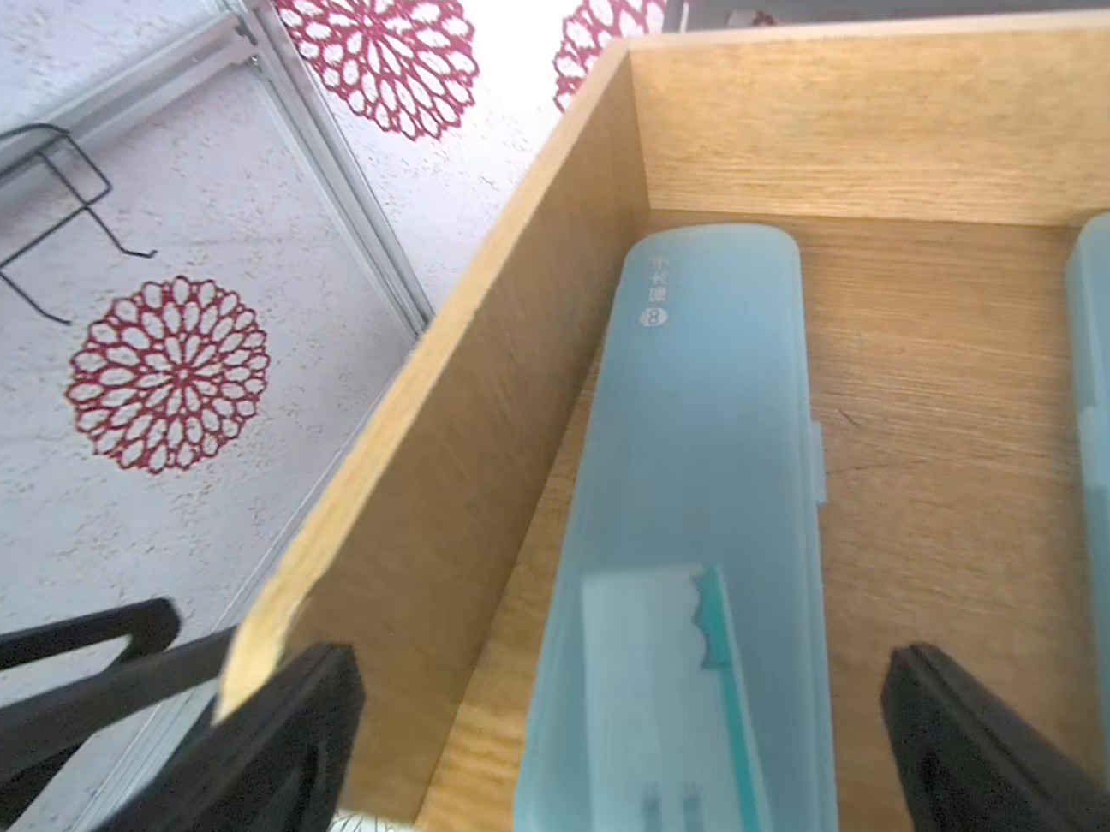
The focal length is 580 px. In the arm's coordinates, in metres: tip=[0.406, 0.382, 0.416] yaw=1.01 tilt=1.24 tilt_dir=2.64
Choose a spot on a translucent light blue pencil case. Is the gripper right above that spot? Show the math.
Translucent light blue pencil case: at (676, 771)
Going straight down, the gripper lands at: (661, 759)
Offset right in the picture ≈ 0.003 m
Offset up in the picture ≈ -0.003 m
Picture right, in the arm's axes = (cos(yaw), sin(yaw)) = (cos(1.01), sin(1.01)) = (0.532, 0.847)
Picture up, in the arm's axes = (-sin(yaw), cos(yaw)) = (-0.847, 0.532)
Move = offset right × picture right + offset up × picture up = 0.003 × (0.532, 0.847) + (-0.003) × (-0.847, 0.532) = (0.004, 0.001) m
Target = tip + move = (0.406, 0.382) + (0.004, 0.001) = (0.410, 0.383) m
Length of the move = √(0.004² + 0.001²) = 0.004 m
Lined up (within 0.02 m)? 0.004 < 0.02, so yes
